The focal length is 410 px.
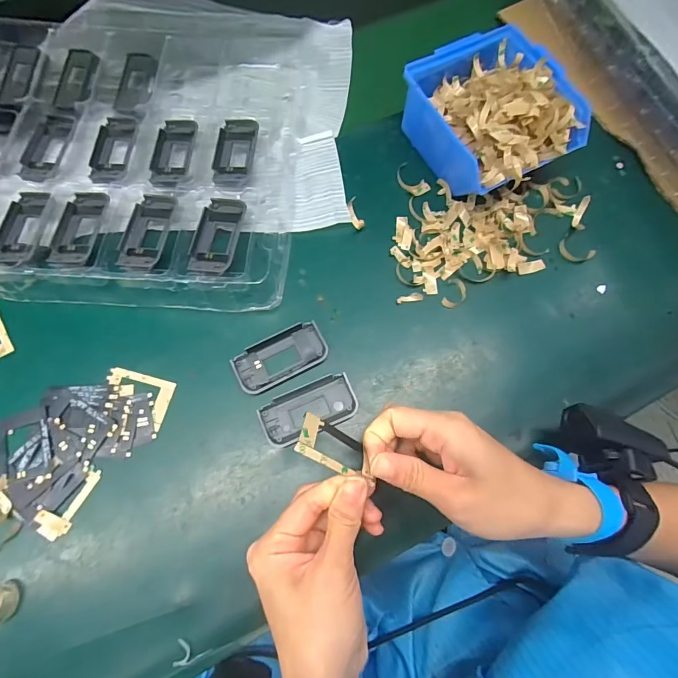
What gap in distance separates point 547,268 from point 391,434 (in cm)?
23.2

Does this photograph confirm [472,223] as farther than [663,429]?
No

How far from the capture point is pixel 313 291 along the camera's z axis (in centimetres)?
36.2

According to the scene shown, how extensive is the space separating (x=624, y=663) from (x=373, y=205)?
0.364m

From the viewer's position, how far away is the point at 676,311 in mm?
365

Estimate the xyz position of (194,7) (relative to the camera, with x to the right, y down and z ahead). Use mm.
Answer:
(-164, -376, 465)

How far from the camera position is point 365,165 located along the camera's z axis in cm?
40.0

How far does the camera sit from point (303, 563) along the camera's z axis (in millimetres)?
239

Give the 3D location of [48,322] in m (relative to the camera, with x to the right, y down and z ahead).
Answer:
(-0.242, -0.014, 0.341)

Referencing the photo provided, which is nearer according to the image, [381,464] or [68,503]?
[381,464]

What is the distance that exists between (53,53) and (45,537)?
47.0cm

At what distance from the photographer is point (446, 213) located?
0.389m

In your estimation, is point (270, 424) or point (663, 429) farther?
point (663, 429)

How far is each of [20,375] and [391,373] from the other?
30.2cm

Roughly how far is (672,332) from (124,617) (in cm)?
49.1

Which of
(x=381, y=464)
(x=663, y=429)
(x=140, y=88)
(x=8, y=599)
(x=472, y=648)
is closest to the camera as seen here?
(x=381, y=464)

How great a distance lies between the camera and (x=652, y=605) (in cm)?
23.7

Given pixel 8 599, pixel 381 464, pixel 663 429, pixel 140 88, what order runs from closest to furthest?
pixel 381 464 < pixel 8 599 < pixel 140 88 < pixel 663 429

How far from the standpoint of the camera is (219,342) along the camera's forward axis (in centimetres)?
34.5

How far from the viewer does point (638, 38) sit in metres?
0.390

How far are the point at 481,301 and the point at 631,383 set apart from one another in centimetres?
14.0

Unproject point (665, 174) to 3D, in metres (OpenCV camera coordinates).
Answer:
(0.321, -0.161, 0.402)

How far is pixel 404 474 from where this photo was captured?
25.1 cm
